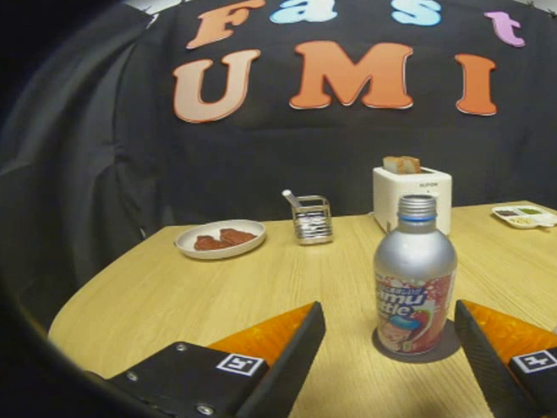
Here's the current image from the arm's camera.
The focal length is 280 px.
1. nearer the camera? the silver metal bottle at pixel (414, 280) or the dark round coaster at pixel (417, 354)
the silver metal bottle
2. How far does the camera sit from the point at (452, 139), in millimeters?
approximately 620 millimeters
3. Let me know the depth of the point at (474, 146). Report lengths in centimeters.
approximately 60.6 centimeters
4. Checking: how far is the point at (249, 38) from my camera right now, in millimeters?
approximately 690 millimeters
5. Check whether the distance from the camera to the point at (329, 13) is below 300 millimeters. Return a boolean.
false
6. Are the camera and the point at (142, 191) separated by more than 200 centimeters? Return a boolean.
false
